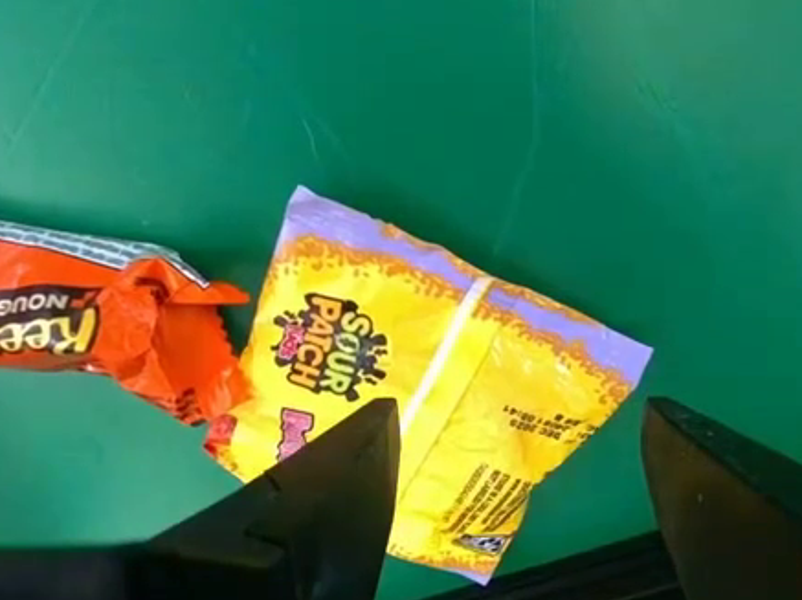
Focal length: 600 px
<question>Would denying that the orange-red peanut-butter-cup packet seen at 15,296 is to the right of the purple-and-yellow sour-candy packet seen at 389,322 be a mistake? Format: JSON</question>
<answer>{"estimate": "no"}</answer>
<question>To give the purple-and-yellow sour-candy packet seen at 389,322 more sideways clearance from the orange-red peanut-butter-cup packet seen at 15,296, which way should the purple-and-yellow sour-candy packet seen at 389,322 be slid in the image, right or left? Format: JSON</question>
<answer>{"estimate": "right"}</answer>
